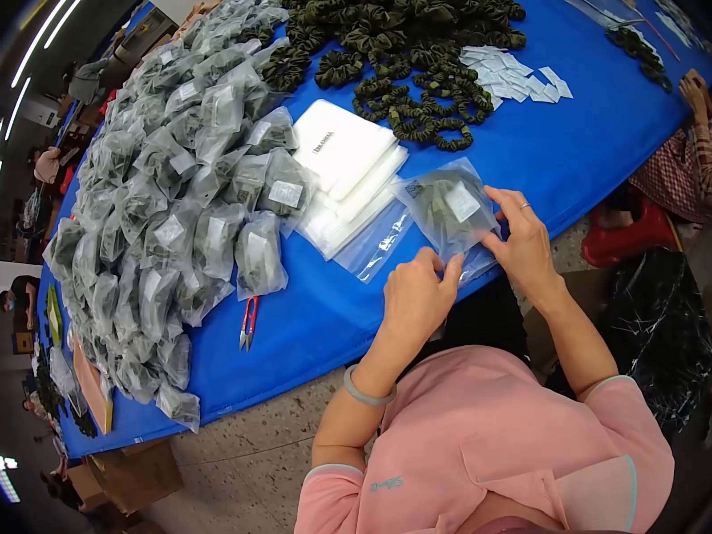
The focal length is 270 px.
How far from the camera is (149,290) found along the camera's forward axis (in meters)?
0.36

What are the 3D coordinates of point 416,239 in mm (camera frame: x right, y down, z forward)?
(85, -38, 377)

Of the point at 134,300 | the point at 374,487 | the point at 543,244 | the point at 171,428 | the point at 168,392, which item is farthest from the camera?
the point at 171,428

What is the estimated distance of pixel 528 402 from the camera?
0.20 metres

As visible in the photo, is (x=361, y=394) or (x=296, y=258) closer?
(x=361, y=394)

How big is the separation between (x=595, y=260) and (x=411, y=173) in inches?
41.64

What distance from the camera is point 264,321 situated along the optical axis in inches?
16.31

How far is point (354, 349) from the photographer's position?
0.39m

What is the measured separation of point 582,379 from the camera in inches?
10.03

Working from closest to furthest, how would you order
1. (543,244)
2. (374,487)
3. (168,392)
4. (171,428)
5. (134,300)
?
(374,487) < (543,244) < (134,300) < (168,392) < (171,428)

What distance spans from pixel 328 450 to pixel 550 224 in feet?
1.46

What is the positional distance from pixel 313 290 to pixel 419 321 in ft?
0.58

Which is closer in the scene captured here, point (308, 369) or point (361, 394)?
point (361, 394)

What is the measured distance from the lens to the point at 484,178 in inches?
13.82

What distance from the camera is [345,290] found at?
387 mm

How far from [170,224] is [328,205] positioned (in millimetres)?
263

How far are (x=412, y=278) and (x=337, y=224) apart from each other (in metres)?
0.15

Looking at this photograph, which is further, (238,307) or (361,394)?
(238,307)

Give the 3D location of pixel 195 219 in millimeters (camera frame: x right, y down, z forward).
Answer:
(-272, -81, 399)

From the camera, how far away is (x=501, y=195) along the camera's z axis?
28.0cm

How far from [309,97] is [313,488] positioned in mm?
606

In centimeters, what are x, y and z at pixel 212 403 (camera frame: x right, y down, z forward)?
(-28.6, 26.8, 43.6)

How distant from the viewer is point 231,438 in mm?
1300
